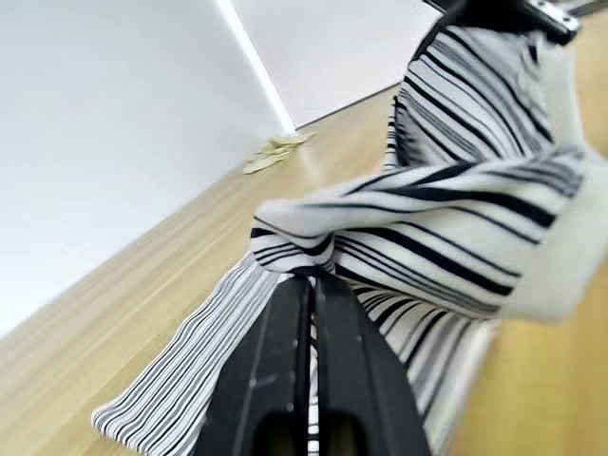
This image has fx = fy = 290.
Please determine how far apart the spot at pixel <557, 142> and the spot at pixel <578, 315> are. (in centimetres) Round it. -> About 10cm apart.
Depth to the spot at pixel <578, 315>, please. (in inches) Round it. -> Approximately 6in.
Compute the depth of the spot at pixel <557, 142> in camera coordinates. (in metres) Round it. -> Depth: 0.13m.
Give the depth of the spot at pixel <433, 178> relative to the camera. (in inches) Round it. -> I'd say 3in.
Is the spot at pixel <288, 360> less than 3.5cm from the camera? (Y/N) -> N
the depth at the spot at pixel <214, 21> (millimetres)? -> It's 912mm away.
